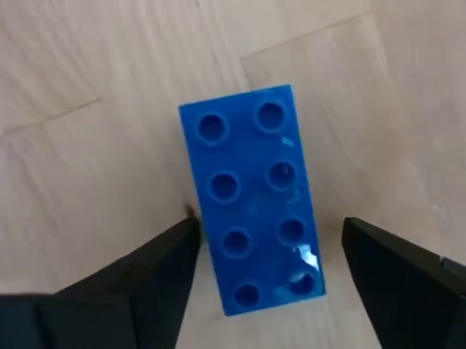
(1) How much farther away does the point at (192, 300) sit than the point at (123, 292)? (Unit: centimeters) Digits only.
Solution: 5.1
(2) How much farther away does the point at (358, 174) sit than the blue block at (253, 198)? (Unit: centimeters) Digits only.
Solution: 2.2
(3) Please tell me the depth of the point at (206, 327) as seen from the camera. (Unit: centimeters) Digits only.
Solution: 11.0
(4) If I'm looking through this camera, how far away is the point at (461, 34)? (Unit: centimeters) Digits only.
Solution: 10.2
